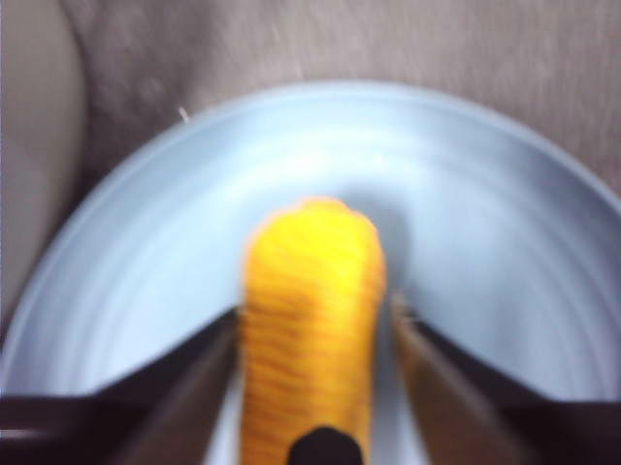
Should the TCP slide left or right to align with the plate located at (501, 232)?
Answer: right
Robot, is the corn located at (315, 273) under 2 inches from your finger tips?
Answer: yes
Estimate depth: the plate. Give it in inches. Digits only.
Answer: 6
